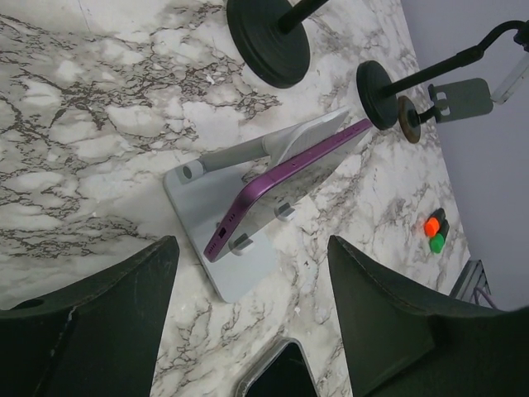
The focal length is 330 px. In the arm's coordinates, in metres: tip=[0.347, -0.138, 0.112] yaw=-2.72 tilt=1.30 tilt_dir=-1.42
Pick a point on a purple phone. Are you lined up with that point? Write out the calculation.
Purple phone: pixel (269, 194)
Where the gripper would land, going straight down: (214, 251)
Error right in the picture ≈ 0.004 m
Error up in the picture ≈ 0.023 m
Picture right, in the arm's axes = (cos(yaw), sin(yaw)) = (cos(-2.72), sin(-2.72)) = (-0.912, -0.409)
Picture up, in the arm's axes = (-sin(yaw), cos(yaw)) = (0.409, -0.912)
Move = error right · picture right + error up · picture up = 0.004 · (-0.912, -0.409) + 0.023 · (0.409, -0.912) = (0.006, -0.023) m
Target = tip + move = (0.347, -0.138) + (0.006, -0.023) = (0.353, -0.161) m
Length of the move = √(0.006² + (-0.023)²) = 0.024 m
Lined up (within 0.02 m)? 0.024 ≥ 0.02, so no
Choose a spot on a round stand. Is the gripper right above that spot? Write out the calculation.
Round stand: pixel (381, 109)
Where the gripper would land, going straight down: (214, 251)
Error right in the picture ≈ 0.326 m
Error up in the picture ≈ 0.263 m
Picture right, in the arm's axes = (cos(yaw), sin(yaw)) = (cos(-2.72), sin(-2.72)) = (-0.912, -0.409)
Picture up, in the arm's axes = (-sin(yaw), cos(yaw)) = (0.409, -0.912)
Move = error right · picture right + error up · picture up = 0.326 · (-0.912, -0.409) + 0.263 · (0.409, -0.912) = (-0.190, -0.373) m
Target = tip + move = (0.347, -0.138) + (-0.190, -0.373) = (0.157, -0.511) m
Length of the move = √((-0.190)² + (-0.373)²) = 0.419 m
Lined up (within 0.02 m)? 0.419 ≥ 0.02, so no
